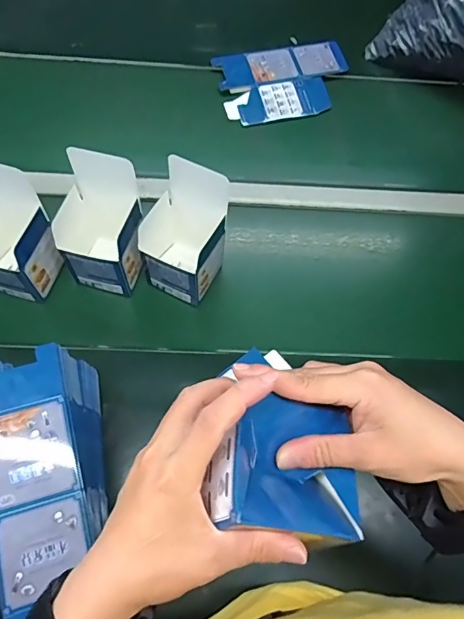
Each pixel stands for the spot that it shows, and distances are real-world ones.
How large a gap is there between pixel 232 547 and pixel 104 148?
26.63 inches

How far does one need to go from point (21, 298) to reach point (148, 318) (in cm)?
17.5

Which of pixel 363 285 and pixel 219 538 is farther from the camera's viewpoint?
pixel 363 285

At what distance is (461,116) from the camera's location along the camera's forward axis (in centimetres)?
84.1

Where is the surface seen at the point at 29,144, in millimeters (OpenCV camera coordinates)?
(-332, -269, 741)

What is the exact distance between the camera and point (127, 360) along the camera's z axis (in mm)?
592

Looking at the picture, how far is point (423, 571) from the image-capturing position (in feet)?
1.730

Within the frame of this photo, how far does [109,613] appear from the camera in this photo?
231mm

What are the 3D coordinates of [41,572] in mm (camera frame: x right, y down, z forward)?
(-166, 229, 395)

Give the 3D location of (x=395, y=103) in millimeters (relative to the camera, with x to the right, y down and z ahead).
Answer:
(295, -372, 818)

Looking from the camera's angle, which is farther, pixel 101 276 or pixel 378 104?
pixel 378 104

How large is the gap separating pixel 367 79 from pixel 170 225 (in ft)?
1.499

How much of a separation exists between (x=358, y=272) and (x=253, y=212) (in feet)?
0.619

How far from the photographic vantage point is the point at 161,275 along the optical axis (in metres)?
0.599

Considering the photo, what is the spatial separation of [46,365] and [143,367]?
16.3 centimetres

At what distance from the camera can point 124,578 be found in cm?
23.0

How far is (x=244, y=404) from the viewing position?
24.5 cm

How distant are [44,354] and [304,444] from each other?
0.297 metres

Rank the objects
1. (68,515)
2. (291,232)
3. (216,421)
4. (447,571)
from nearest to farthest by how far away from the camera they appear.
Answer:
(216,421), (68,515), (447,571), (291,232)

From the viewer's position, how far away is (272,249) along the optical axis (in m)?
0.685

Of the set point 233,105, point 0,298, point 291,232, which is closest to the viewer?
point 0,298

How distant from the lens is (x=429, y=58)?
785 mm

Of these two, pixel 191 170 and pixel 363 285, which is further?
pixel 363 285
